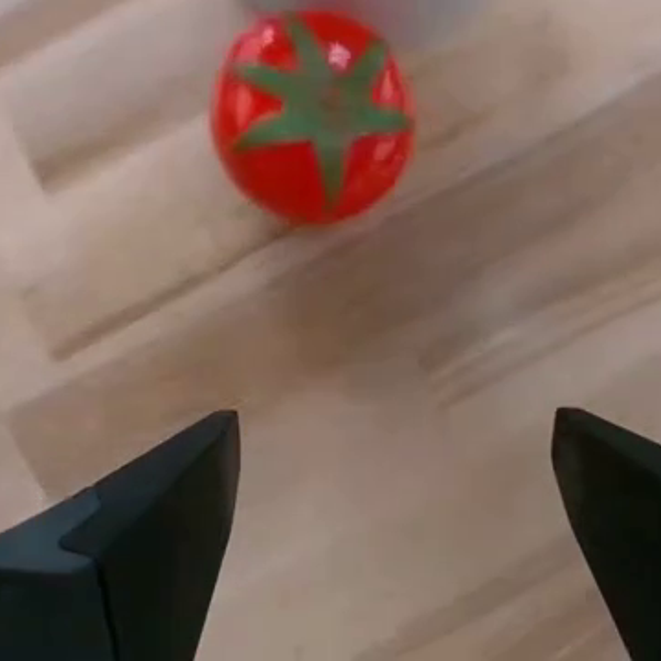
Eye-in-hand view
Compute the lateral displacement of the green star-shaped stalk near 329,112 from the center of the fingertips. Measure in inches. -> left 0.6 inches
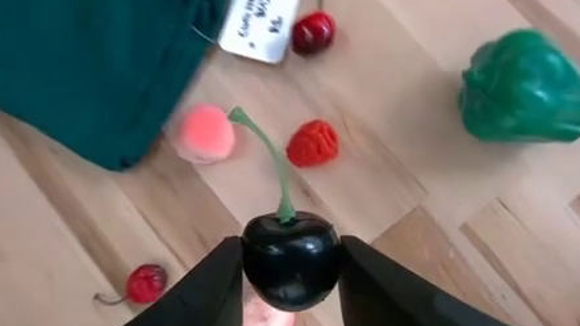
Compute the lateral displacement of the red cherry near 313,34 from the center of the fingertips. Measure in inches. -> right 0.7 inches
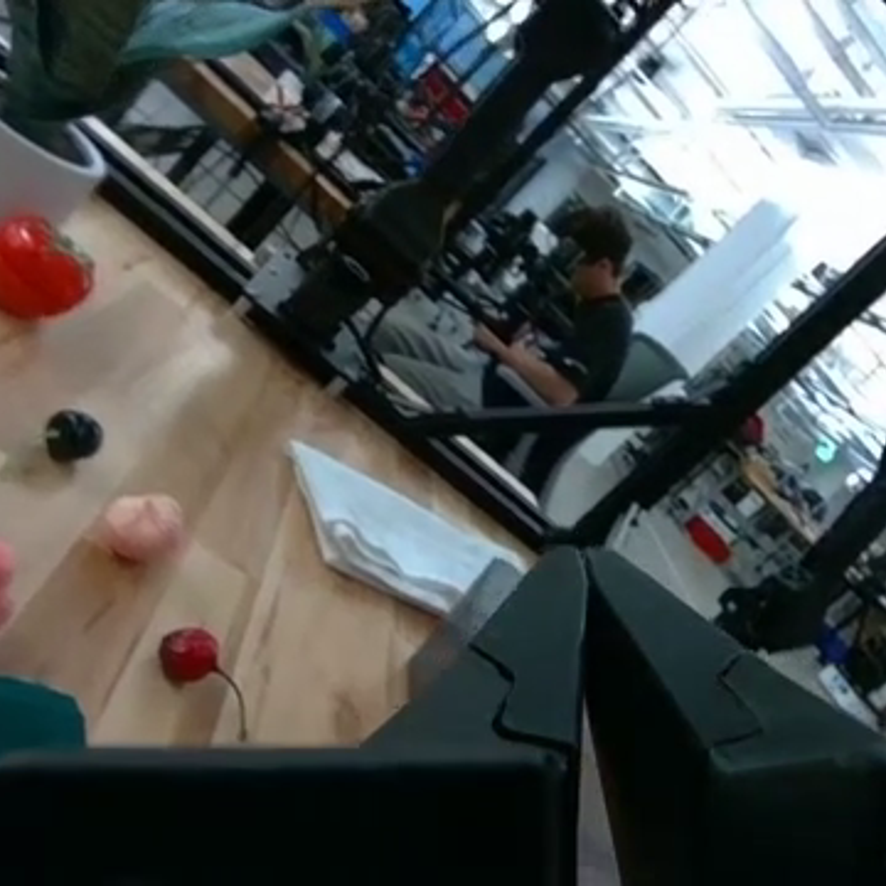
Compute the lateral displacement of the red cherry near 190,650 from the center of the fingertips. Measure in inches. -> left 5.9 inches
